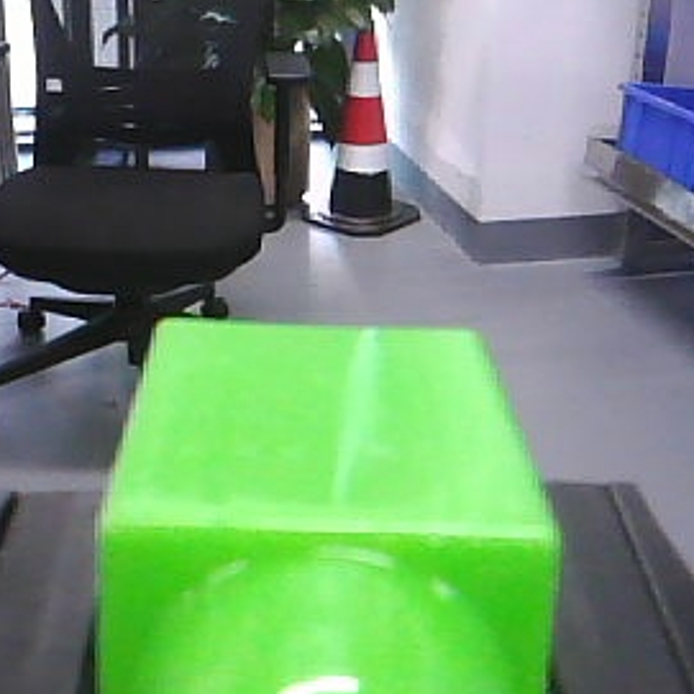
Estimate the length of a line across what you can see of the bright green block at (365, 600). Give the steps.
Physical size ≈ 3.1 cm
Edges: (98, 598), (556, 602)
Size in pixels = √((556 - 98)² + (602 - 598)²) = 458 px
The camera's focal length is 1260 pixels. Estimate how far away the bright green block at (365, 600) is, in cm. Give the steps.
Distance from the camera = focal length × physical size / size in pixels = 1260 × 3.1 / 458 = 8.5 cm
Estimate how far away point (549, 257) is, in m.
2.985
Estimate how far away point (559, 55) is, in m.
2.805
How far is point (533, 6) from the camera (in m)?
2.761
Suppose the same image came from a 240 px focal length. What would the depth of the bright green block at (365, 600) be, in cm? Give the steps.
Distance from the camera = focal length × physical size / size in pixels = 240 × 3.1 / 458 = 1.6 cm
